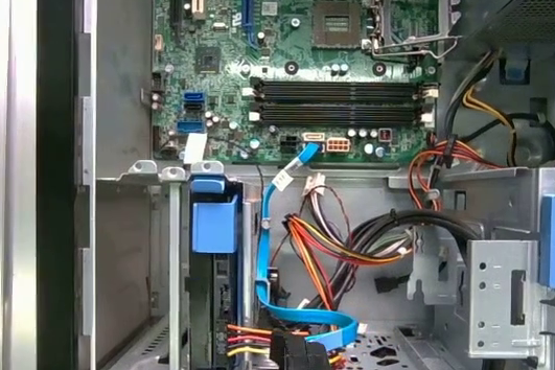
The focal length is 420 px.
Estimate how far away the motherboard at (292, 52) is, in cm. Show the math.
Physical span ≈ 24.1 cm
Endpoints: (152, 50), (441, 55)
Span in pixels = √((441 - 152)² + (55 - 50)²) = 289 px
Distance = focal length · physical span / span in pixels = 420 · 24.1 / 289 = 35.0 cm
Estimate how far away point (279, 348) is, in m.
0.17
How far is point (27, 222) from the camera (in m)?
0.38
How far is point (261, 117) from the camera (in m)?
0.35
